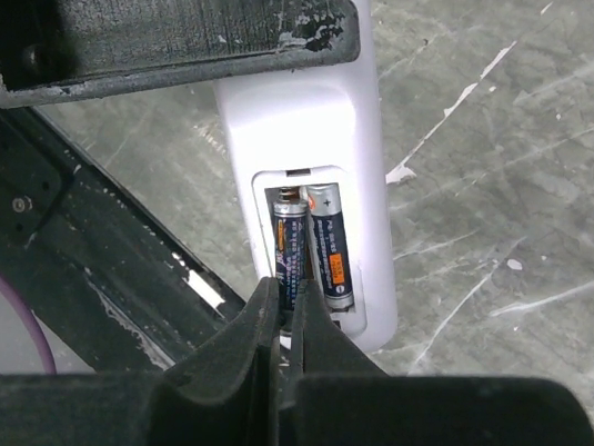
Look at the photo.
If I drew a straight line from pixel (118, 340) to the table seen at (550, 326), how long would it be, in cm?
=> About 28.2 centimetres
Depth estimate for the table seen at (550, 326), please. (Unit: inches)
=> About 10.5 inches
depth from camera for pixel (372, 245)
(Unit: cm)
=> About 14.3 centimetres
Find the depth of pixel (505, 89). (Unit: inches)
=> About 9.8 inches
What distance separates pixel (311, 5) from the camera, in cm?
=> About 10.5 centimetres
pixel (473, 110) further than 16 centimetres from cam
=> Yep
